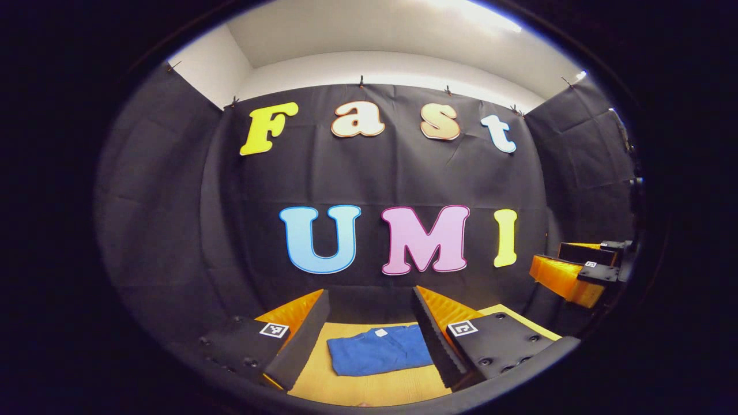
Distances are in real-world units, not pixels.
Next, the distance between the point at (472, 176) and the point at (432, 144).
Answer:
~9.2 in
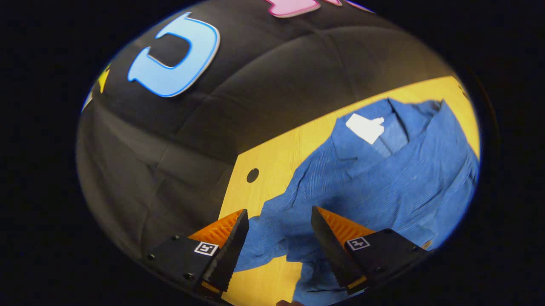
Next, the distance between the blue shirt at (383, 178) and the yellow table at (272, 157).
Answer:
~12.0 in
